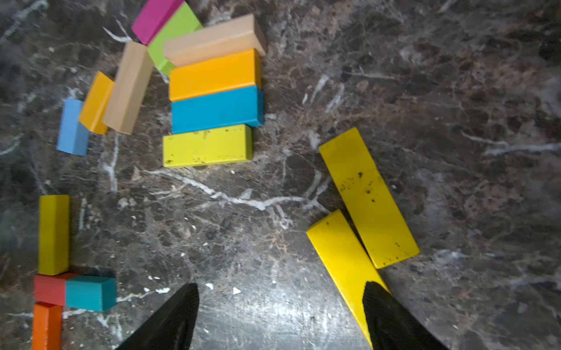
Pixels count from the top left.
Please check if the fingers are aligned to the yellow wooden brick seen at (349,266) within 4cm. True or false?
Answer: False.
Guess how far the yellow block seen at (382,229) is from the lens.
Answer: Looks like 13.5cm.
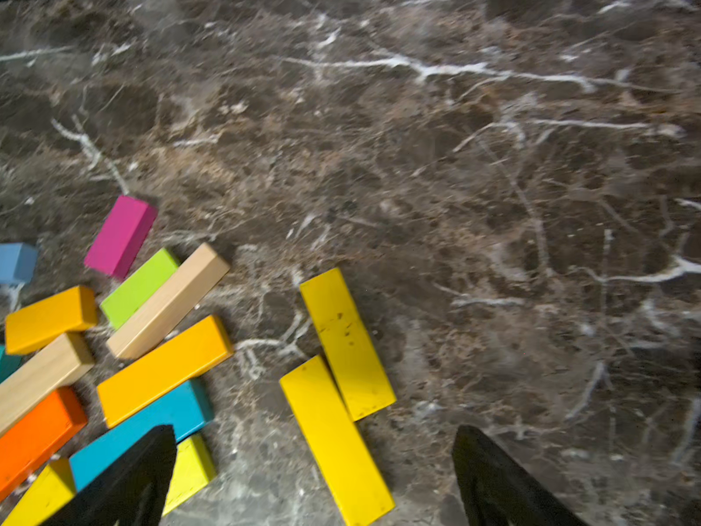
Please check if the fingers are aligned to the top yellow block seen at (364,384) within 4cm. True or false?
Answer: False.
Guess how far the orange block seen at (25,448) is from the lens.
Answer: Looks like 20.1cm.
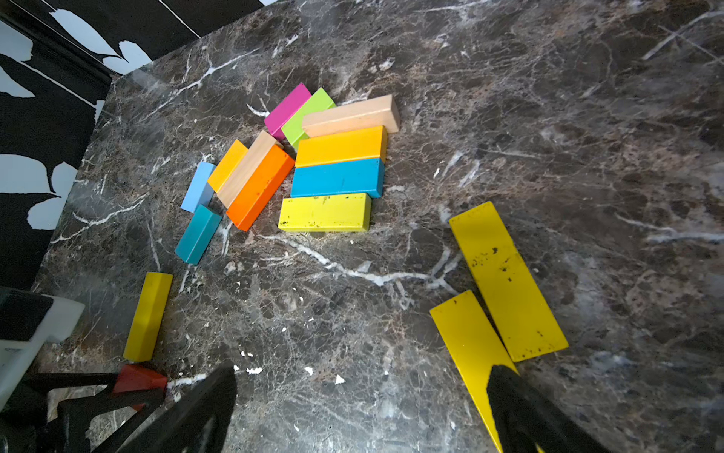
Please check if the fingers are aligned to the blue block seen at (355,176) within 1cm. True or false?
Answer: False.
Guess how far the yellow brick seen at (471,338) is from the lens.
Answer: Looks like 15.8cm.
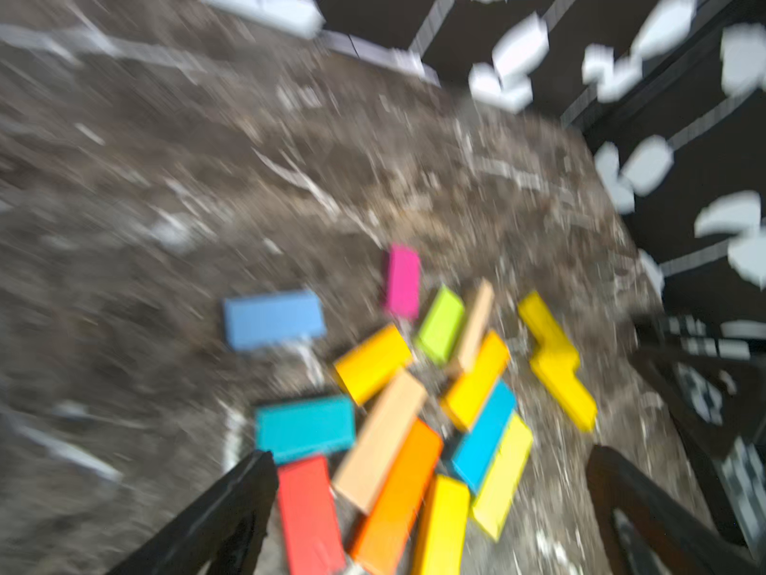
Guess how far the yellow block seen at (503,476) is from the lens.
Answer: Looks like 27.4cm.
